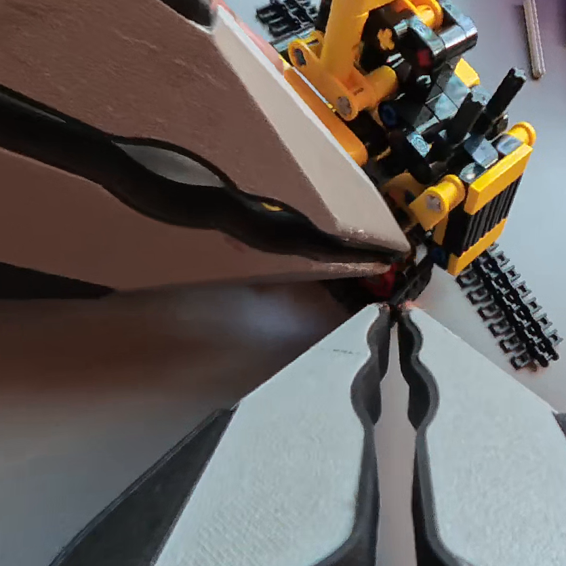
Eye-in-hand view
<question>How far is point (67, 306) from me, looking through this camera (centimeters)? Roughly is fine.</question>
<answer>Approximately 16cm.</answer>
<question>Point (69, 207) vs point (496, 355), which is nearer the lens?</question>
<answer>Point (69, 207) is in front.</answer>
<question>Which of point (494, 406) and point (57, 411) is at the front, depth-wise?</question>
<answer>Point (494, 406), it seems.</answer>
